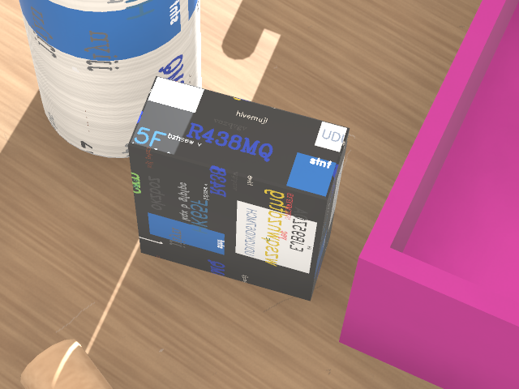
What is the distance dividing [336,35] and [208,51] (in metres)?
0.056

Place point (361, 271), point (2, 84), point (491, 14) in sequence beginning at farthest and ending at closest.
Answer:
point (2, 84) → point (491, 14) → point (361, 271)

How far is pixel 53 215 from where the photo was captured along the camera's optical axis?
496 mm

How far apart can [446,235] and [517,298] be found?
0.037 metres

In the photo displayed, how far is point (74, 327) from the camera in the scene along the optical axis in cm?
47.4

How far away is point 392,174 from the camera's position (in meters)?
0.510

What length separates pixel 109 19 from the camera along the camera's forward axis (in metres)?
0.422

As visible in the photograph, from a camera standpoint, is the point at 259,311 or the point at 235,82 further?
the point at 235,82

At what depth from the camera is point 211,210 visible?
439 millimetres

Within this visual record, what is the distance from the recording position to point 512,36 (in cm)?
54.1

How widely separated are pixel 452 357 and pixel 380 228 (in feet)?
0.198

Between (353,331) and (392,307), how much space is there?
35 millimetres

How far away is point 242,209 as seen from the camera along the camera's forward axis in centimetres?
43.2

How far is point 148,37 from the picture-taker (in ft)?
1.439

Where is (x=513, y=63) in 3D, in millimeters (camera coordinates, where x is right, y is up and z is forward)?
(108, 56, 534)

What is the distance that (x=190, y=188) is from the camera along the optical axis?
430mm

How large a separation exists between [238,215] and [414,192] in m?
0.062

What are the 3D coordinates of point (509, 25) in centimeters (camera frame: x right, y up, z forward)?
(10.8, 7.3, 54.3)

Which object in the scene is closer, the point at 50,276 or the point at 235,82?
the point at 50,276

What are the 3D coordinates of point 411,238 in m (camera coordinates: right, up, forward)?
(0.060, -0.017, 0.493)

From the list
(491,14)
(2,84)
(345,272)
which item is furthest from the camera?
(2,84)

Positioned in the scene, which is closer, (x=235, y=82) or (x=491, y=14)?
(x=491, y=14)
